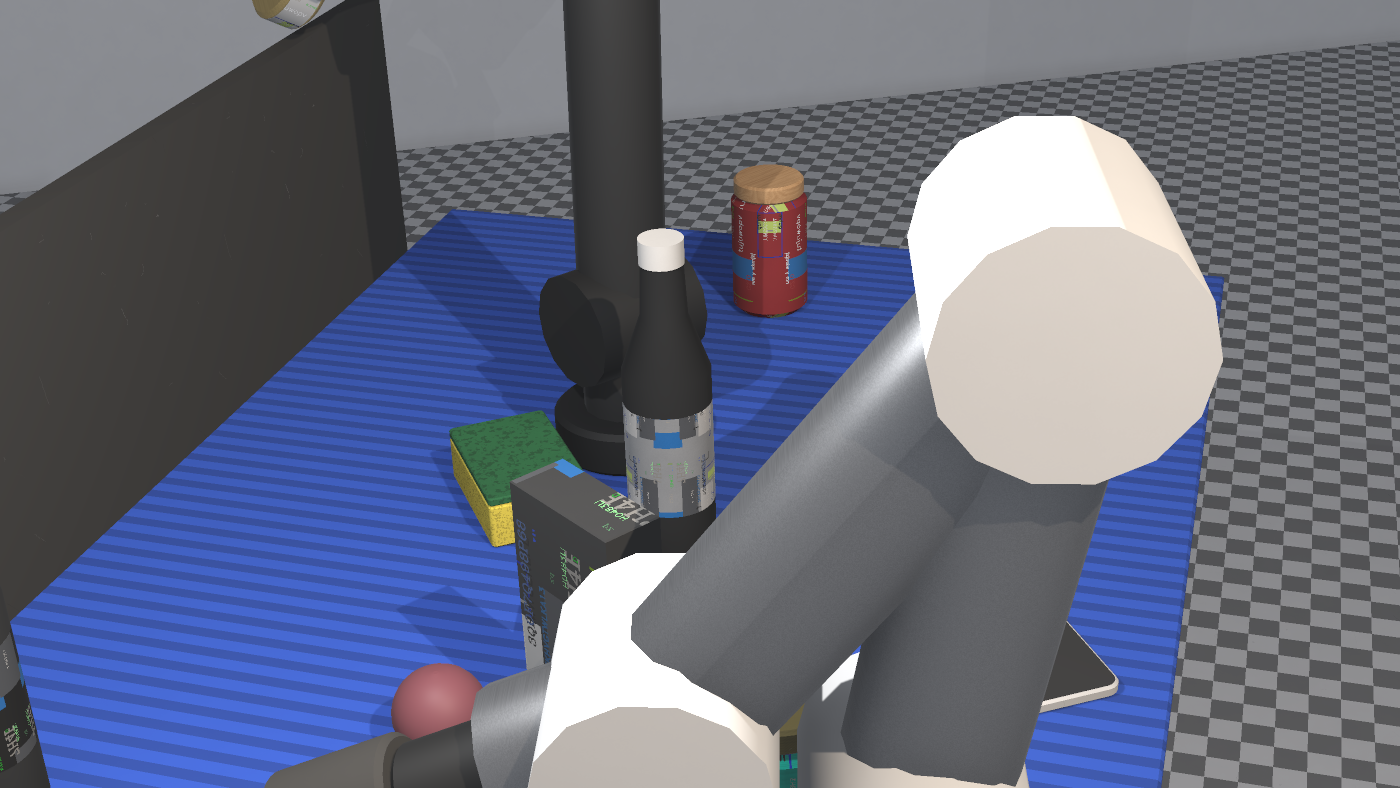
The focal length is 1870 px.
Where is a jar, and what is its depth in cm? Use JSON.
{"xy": [769, 240], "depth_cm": 157.5}
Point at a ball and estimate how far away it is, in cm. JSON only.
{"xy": [433, 699], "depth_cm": 106.6}
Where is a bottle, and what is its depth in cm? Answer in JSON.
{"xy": [668, 400], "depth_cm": 121.2}
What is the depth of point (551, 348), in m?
1.39
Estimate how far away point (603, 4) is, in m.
1.23
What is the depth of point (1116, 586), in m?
1.24
